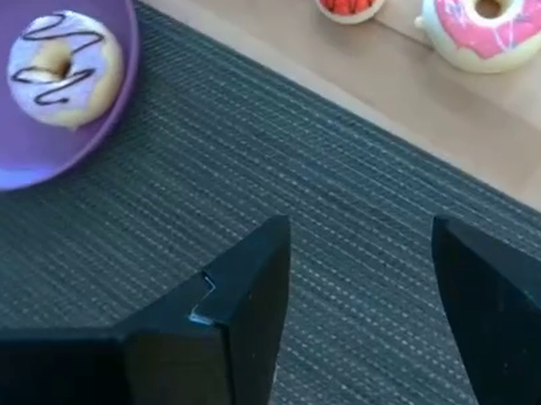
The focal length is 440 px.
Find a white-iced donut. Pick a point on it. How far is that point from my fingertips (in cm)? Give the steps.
Where the fingertips would meet: pixel (371, 241), depth ≈ 10.9 cm
White-iced donut: pixel (64, 68), depth ≈ 31.8 cm
Ahead = object depth - fingertip depth = 31.8 - 10.9 = 20.9 cm
Right of the fingertips ≈ -20.4 cm
Down from the fingertips ≈ -9.1 cm
Distance = √(ahead² + right² + down²) = √(20.9² + (-20.4)² + (-9.1)²) = 30.6 cm
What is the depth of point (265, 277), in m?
0.076
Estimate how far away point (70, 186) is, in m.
0.326
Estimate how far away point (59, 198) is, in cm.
32.5
